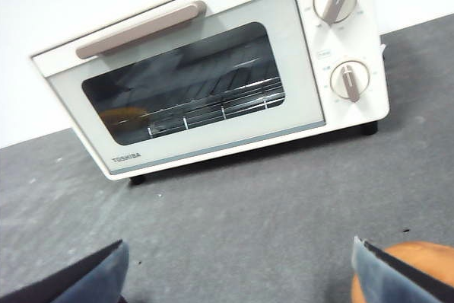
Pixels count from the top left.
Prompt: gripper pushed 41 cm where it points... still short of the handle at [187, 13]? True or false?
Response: False.

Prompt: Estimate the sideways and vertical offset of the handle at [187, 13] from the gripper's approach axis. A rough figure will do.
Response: You'd move 5 cm to the left and 10 cm up.

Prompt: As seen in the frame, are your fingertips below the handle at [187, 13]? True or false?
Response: True.

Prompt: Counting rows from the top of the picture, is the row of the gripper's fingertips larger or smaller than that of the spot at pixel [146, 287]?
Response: The row number is smaller for the gripper's fingertips.

